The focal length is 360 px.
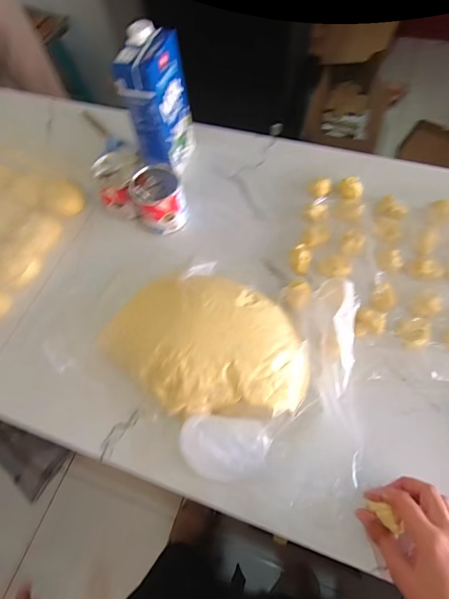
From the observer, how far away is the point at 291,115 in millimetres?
1397

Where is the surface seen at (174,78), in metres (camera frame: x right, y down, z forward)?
(-0.074, -0.327, 0.537)

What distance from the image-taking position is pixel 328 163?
61.9 cm

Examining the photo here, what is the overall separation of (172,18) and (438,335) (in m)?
1.200

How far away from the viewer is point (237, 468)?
1.313 feet

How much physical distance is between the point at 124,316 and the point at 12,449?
1.050m

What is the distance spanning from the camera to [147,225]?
58.0cm

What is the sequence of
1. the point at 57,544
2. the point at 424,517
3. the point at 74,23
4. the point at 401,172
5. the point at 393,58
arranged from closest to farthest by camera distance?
the point at 424,517, the point at 401,172, the point at 57,544, the point at 74,23, the point at 393,58

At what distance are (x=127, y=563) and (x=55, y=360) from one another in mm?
996

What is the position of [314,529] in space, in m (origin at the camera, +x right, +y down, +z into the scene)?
(0.098, 0.251, 0.397)

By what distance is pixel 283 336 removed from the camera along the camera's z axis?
45.7cm

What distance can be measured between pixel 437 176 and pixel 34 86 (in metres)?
1.336

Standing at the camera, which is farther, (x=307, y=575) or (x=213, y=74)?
(x=213, y=74)

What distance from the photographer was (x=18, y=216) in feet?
1.885

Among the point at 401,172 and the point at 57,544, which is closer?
the point at 401,172

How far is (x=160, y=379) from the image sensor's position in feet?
1.422

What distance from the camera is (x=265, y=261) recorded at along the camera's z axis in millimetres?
559

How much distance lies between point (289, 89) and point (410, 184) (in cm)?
95.8

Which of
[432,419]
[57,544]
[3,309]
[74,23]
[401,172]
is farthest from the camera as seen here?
[74,23]

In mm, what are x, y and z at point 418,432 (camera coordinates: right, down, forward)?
(230, 157, 431)

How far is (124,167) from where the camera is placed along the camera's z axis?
0.556m

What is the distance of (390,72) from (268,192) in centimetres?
177.4

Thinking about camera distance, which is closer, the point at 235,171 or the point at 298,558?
the point at 235,171
